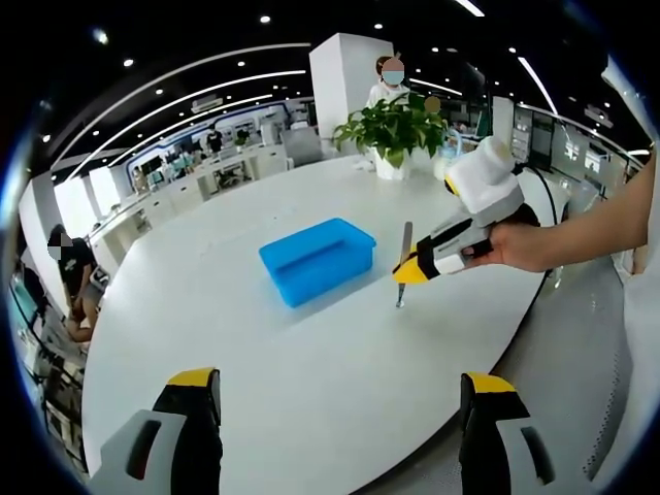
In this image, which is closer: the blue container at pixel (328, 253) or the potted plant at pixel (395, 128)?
blue container

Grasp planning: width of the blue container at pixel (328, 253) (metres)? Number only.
0.181

